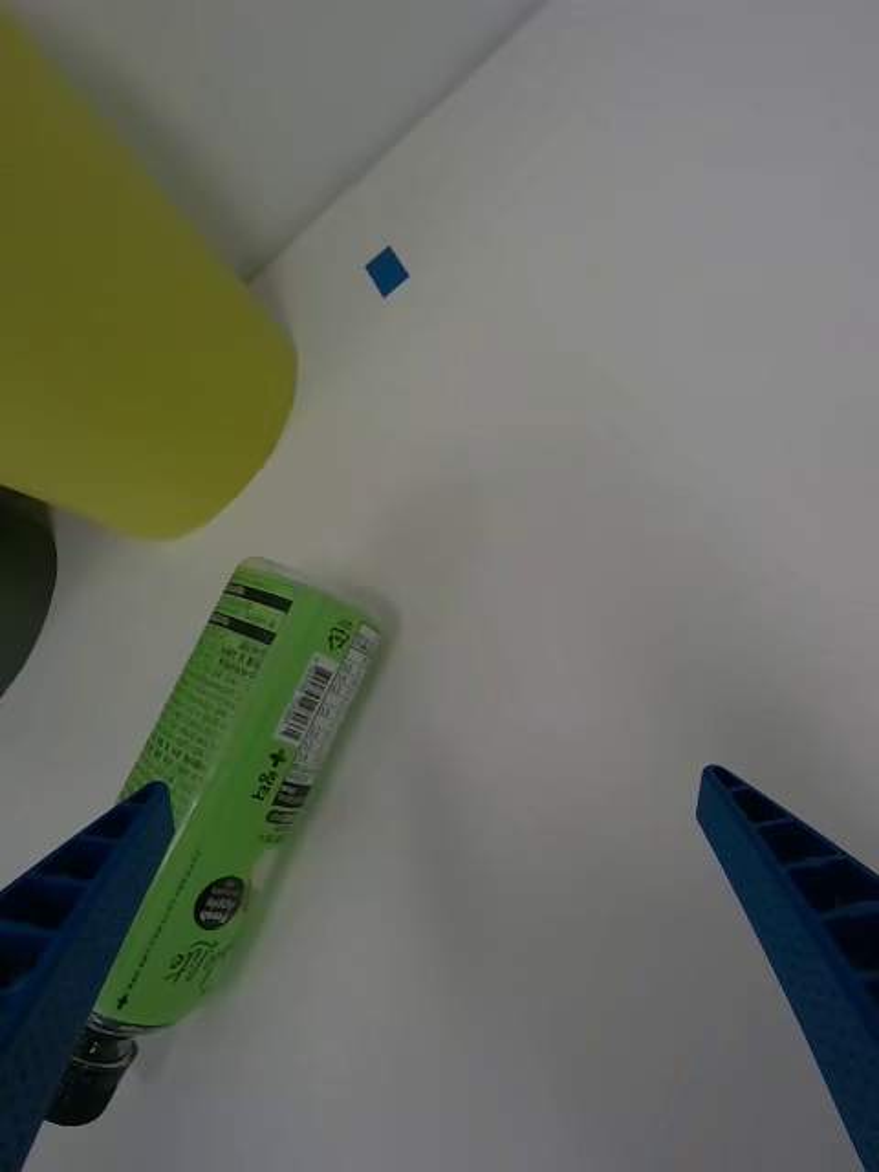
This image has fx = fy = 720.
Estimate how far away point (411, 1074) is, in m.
0.229
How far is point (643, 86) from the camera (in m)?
0.360
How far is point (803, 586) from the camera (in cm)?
22.6
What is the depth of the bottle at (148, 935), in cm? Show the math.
Real span: about 20.7 cm
Edge pixels: (58, 1123), (317, 587)
Apparent span = sqrt((317 - 58)^2 + (1123 - 587)^2) = 595 px
Depth = focal length * real span / apparent span = 720 * 20.7 / 595 = 25.0 cm
